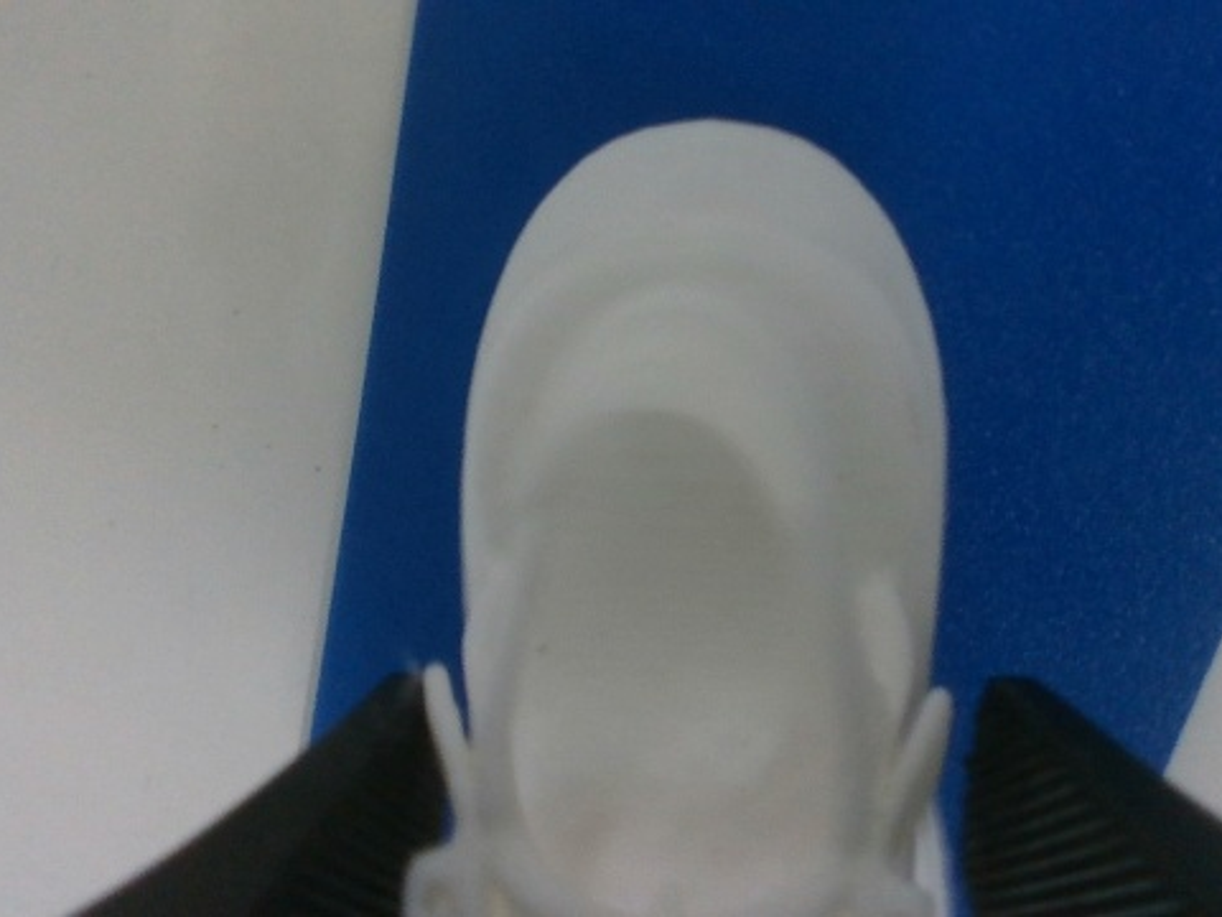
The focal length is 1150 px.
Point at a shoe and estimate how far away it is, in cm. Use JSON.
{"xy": [698, 510], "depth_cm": 13.8}
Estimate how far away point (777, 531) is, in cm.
13.9
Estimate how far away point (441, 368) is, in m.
0.155
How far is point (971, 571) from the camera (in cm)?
15.6
